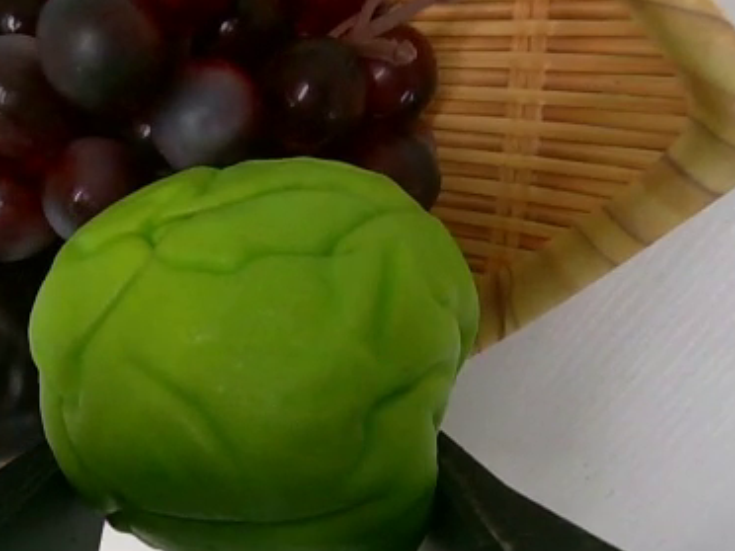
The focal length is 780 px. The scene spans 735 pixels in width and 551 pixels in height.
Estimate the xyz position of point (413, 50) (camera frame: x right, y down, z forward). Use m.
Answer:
(0.008, -0.042, 0.151)

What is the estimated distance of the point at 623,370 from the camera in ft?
0.733

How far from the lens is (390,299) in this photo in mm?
101

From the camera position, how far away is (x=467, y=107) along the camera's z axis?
176 mm

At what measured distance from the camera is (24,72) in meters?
0.124

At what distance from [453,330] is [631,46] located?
7.6 cm

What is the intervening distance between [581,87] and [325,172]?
7.5 centimetres

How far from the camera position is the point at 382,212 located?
107 millimetres

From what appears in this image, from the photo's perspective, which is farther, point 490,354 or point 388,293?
point 490,354

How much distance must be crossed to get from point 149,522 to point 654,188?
0.109 metres

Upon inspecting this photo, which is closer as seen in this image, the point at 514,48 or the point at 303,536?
the point at 303,536

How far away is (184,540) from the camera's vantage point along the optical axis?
4.00 inches

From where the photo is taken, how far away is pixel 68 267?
0.345 feet

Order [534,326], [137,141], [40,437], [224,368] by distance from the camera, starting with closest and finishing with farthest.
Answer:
[224,368] → [137,141] → [40,437] → [534,326]

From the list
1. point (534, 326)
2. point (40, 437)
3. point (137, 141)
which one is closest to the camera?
point (137, 141)

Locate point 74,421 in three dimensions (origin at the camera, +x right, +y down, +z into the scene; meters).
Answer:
(-0.040, 0.020, 0.101)

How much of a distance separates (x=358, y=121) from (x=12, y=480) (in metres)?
0.087

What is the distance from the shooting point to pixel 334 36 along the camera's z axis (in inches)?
5.92

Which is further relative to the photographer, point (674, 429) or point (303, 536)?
point (674, 429)

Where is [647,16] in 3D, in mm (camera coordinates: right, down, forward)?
(49, -45, 148)

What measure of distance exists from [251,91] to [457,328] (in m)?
0.053

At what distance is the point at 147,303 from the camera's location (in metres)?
0.097

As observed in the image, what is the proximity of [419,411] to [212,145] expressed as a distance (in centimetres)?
5.6
